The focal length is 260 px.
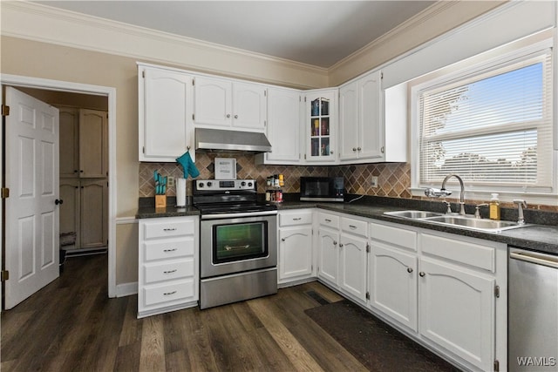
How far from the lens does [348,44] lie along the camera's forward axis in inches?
119

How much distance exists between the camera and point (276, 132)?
3.11 meters

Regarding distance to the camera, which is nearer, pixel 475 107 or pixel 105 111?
pixel 475 107

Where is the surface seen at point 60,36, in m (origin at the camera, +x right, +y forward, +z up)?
(-2.04, 2.46, 1.40)

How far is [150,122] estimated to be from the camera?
2.54 meters

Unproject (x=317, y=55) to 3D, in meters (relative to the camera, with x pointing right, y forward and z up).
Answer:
(0.49, 3.28, 1.64)

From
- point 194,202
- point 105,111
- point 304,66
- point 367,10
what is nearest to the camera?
point 367,10

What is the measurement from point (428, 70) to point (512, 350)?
78.9 inches

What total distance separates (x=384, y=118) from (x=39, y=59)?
3.26m

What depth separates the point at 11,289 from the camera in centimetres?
237

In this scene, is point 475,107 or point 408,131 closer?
point 475,107

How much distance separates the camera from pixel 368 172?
10.3 ft

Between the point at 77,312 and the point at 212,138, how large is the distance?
1973 mm

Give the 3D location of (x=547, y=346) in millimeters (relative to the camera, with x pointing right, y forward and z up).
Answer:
(1254, 1229, -751)

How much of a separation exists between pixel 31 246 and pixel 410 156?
12.8 ft

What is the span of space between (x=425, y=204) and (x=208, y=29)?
2762mm

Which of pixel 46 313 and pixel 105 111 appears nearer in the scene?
pixel 46 313

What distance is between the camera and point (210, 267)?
7.90ft

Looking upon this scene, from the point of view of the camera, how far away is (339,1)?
7.37 feet

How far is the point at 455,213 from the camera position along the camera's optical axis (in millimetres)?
2197

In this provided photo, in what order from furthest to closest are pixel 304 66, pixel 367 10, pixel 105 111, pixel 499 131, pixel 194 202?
pixel 105 111, pixel 304 66, pixel 194 202, pixel 367 10, pixel 499 131

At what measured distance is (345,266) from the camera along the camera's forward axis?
99.0 inches

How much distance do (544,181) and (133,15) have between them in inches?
142
